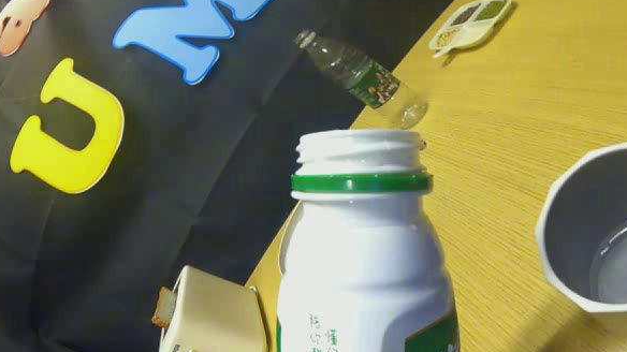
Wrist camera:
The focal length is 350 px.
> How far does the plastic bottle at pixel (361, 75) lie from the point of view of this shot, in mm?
Depth: 480 millimeters.
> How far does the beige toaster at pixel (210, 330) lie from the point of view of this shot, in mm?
Depth: 441 millimeters.
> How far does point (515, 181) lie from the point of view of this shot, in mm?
Depth: 304 millimeters.
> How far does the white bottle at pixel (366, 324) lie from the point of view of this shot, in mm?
Depth: 74 millimeters.
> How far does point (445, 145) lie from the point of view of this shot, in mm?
Depth: 440 millimeters.
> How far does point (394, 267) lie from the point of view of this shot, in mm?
Depth: 78 millimeters.
